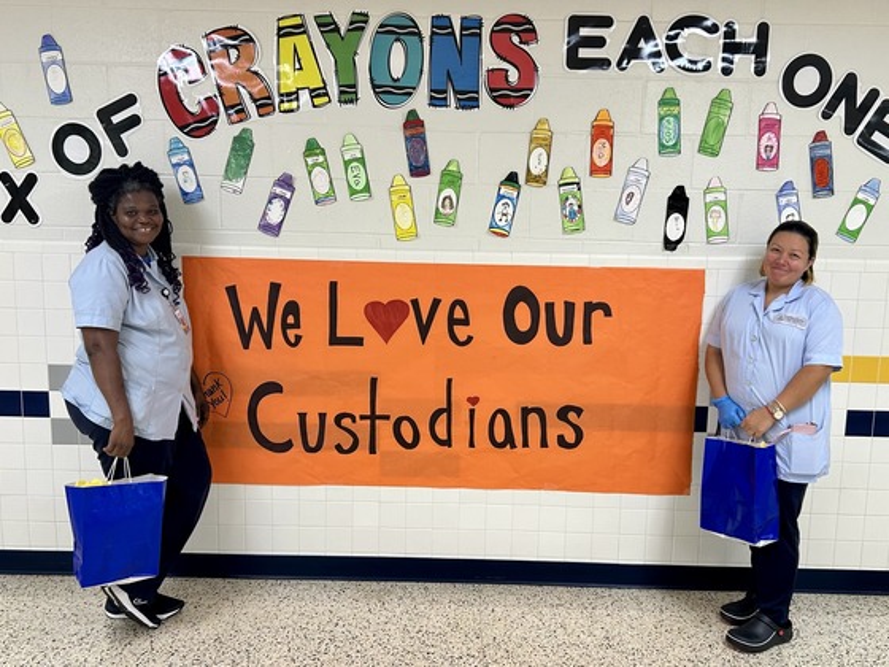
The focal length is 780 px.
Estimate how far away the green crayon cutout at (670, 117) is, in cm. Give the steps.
Edges: (669, 87), (669, 156)
Actual size ≈ 24.7 cm
Apparent size = 156 - 87 = 69 px
Distance = focal length · actual size / apparent size = 780 · 24.7 / 69 = 279.2 cm
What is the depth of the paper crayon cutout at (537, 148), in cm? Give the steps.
Edges: (543, 117), (536, 186)
Actual size ≈ 24.9 cm
Apparent size = √((543 - 536)² + (186 - 117)²) = 69 px
Distance = focal length · actual size / apparent size = 780 · 24.9 / 69 = 281.5 cm
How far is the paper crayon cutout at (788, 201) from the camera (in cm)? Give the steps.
Edges: (786, 180), (792, 220)
Actual size ≈ 14.7 cm
Apparent size = √((792 - 786)² + (220 - 180)²) = 40 px
Distance = focal length · actual size / apparent size = 780 · 14.7 / 40 = 286.6 cm
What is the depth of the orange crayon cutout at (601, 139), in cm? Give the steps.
Edges: (603, 108), (600, 178)
Actual size ≈ 25.0 cm
Apparent size = √((603 - 600)² + (178 - 108)²) = 70 px
Distance = focal length · actual size / apparent size = 780 · 25.0 / 70 = 278.6 cm
